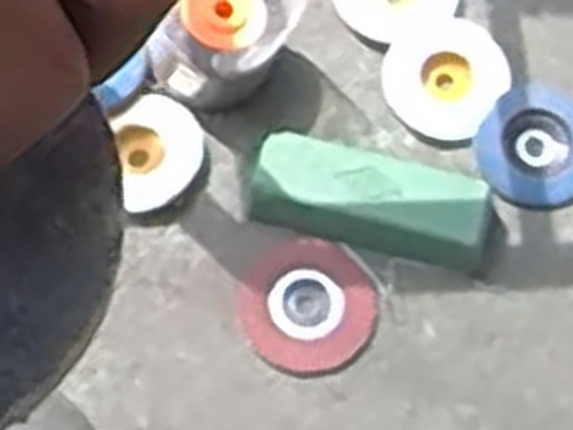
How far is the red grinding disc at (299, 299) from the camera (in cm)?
94.6
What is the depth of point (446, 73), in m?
1.024
